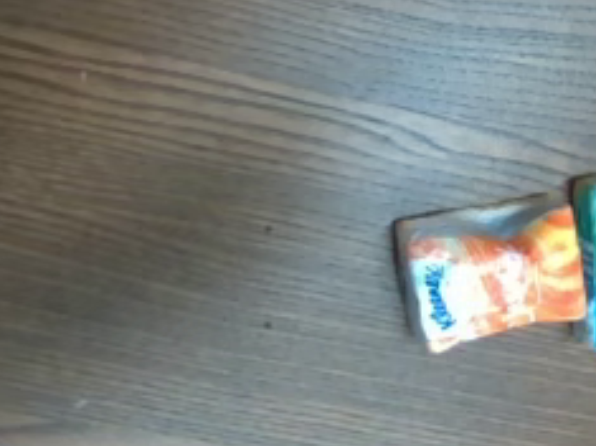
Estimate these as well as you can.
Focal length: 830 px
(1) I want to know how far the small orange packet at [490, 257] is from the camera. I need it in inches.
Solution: roughly 13 inches
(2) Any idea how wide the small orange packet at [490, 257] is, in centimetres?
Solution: roughly 8 centimetres
